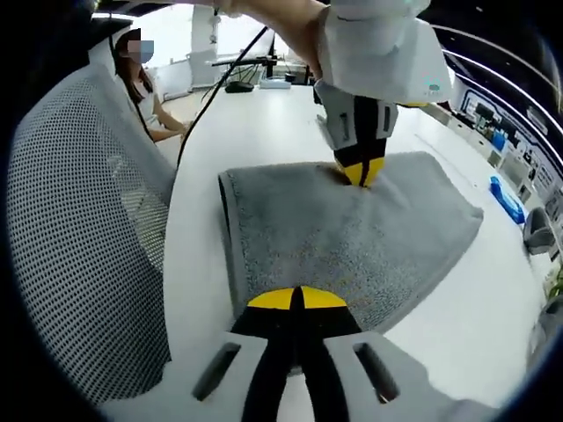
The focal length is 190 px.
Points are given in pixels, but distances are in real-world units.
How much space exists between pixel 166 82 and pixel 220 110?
4.271m

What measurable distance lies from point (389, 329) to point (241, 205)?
156 mm

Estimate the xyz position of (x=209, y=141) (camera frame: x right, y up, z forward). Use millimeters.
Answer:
(-131, 101, 266)

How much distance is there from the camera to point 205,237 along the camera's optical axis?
150 mm

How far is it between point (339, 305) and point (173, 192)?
0.199m

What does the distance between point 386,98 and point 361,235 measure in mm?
114

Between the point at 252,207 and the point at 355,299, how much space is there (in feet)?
0.357

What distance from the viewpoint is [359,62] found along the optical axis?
6.1 cm

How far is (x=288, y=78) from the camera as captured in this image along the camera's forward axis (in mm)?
567

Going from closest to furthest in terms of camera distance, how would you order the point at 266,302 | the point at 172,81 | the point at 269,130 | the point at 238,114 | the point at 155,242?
the point at 266,302
the point at 155,242
the point at 269,130
the point at 238,114
the point at 172,81

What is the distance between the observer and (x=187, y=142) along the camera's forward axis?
0.862 feet

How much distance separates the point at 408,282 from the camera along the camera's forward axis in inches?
4.89

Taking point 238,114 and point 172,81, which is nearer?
point 238,114

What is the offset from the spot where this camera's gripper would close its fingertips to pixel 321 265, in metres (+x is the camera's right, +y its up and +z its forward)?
(0.011, 0.010, 0.005)

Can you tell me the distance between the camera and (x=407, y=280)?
126 millimetres

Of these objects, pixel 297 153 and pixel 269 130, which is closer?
pixel 297 153

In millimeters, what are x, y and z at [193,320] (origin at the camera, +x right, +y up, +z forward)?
(-70, -83, 100)

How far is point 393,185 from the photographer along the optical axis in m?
0.206

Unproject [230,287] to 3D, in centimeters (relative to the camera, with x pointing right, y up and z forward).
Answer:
(-4.5, -6.1, 12.3)

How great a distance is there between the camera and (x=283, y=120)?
1.129ft

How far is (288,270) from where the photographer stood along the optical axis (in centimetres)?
12.8

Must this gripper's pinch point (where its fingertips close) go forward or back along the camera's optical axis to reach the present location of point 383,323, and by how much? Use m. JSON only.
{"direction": "back", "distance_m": 0.023}

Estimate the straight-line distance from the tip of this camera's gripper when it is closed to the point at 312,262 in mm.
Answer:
15

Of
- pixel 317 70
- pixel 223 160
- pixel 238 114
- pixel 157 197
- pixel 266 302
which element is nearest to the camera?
pixel 266 302

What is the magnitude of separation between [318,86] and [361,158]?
0.277 feet

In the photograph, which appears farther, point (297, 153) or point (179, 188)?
point (297, 153)

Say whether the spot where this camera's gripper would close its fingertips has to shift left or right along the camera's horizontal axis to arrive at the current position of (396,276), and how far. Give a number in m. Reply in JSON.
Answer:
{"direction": "right", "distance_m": 0.075}
